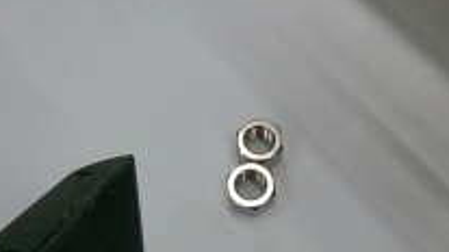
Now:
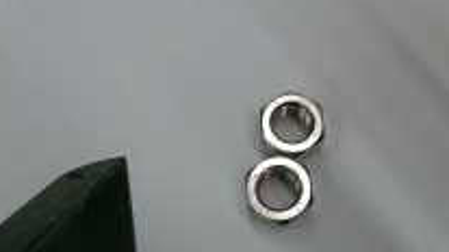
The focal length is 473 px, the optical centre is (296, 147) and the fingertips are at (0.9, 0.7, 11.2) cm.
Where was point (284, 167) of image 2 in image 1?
[254, 170]
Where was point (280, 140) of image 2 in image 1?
[250, 151]
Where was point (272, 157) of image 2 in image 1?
[245, 163]
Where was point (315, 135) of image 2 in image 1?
[276, 148]
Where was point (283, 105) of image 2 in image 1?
[252, 128]
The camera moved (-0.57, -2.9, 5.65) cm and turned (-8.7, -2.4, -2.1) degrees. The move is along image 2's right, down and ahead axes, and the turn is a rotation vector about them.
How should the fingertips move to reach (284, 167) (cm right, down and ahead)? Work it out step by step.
Match in image 1: (254, 170)
Lens distortion: small
Corrected for the turn = (254, 170) rotated by (8.7, 2.4, 2.1) degrees = (274, 97)
Disparity in y = 97 - 167 = -70 px
Pixels from centre = 97 - 147 = -50 px
Depth = (focal length × move down - pixels from centre × move ahead) / disparity = (473 × (-2.9) - (-50) × 5.65) / (-70) = (-1371.7 - (-282.5)) / (-70) = -1089.2 / (-70) = 15.6 cm
Right of the camera = (x - centre x) × depth / focal length = (284 - 296) × 15.6 / 473 = -0.4 cm
Down from the camera = (y - centre y) × depth / focal length = (167 - 147) × 15.6 / 473 = 0.7 cm
From the fingertips = (right, down, depth) - fingertips = (-0.4, 0.7, 15.6) - (0.9, 0.7, 11.2) = (-1.3, 0.0, 4.4) cm
Between the fingers? no
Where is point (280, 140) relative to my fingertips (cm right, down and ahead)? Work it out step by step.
Match in image 1: (250, 151)
Lens distortion: small
Corrected for the turn = (250, 151) rotated by (8.7, 2.4, 2.1) degrees = (271, 77)
Disparity in y = 77 - 140 = -63 px
Pixels from centre = 77 - 147 = -70 px
Depth = (focal length × move down - pixels from centre × move ahead) / disparity = (473 × (-2.9) - (-70) × 5.65) / (-63) = (-1371.7 - (-395.5)) / (-63) = -976.2 / (-63) = 15.5 cm
Right of the camera = (x - centre x) × depth / focal length = (280 - 296) × 15.5 / 473 = -0.5 cm
Down from the camera = (y - centre y) × depth / focal length = (140 - 147) × 15.5 / 473 = -0.2 cm
From the fingertips = (right, down, depth) - fingertips = (-0.5, -0.2, 15.5) - (0.9, 0.7, 11.2) = (-1.4, -0.9, 4.3) cm
Between the fingers? no
